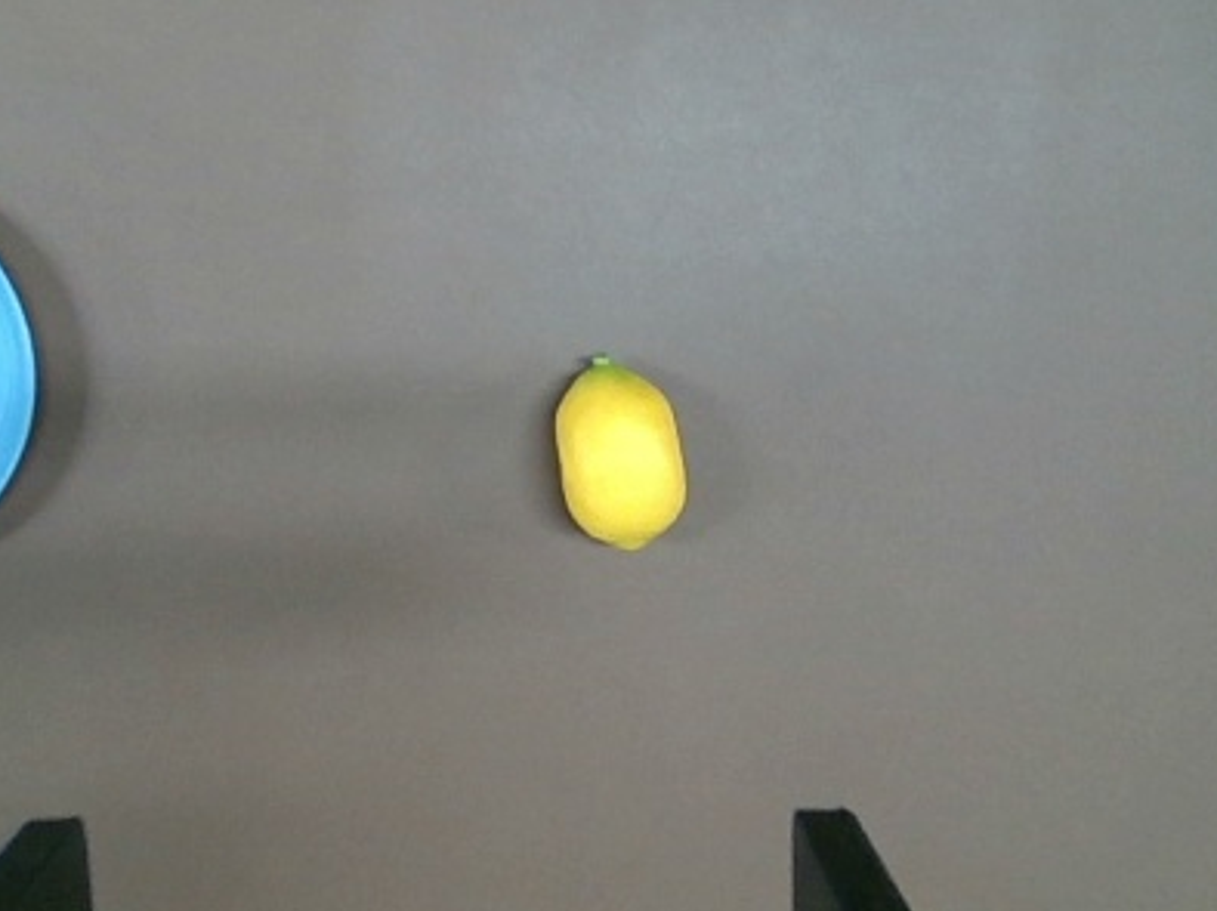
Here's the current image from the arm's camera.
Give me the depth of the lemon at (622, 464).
55.3 centimeters.
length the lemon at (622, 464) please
9.1 centimeters.
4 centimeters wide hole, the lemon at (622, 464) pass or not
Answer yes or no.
No.
